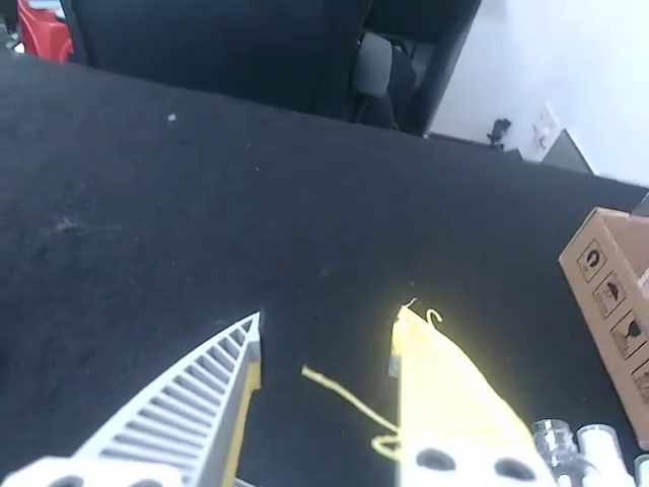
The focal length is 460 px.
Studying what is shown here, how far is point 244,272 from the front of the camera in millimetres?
292

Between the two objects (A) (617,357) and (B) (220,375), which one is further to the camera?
(A) (617,357)

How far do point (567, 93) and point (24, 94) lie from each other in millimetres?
1381

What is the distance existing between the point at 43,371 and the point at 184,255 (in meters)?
0.099

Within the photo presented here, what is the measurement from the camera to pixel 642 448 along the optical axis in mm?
253

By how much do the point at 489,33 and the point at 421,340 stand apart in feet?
5.424

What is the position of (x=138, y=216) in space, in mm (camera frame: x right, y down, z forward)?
(-116, -14, 308)

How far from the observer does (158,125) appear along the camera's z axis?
380 millimetres

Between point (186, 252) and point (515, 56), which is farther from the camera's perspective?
point (515, 56)

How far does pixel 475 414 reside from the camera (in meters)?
0.085

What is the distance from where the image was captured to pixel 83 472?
0.067 meters

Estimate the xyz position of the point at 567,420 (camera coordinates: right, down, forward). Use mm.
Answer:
(143, 103, 259)

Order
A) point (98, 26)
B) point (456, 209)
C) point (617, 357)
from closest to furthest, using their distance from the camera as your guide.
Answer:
1. point (617, 357)
2. point (456, 209)
3. point (98, 26)

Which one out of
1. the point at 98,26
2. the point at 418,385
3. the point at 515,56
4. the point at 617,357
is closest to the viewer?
the point at 418,385

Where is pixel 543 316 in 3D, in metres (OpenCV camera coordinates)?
(0.154, 0.053, 0.309)

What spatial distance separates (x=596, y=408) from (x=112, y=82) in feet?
1.442

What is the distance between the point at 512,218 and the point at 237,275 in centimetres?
22.8

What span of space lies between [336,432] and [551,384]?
0.447 feet

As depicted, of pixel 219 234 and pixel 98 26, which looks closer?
pixel 219 234

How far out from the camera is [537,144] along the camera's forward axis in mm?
1439

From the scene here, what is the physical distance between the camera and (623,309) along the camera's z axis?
0.277m

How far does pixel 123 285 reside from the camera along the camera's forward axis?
0.270m

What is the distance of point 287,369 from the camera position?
25.1cm
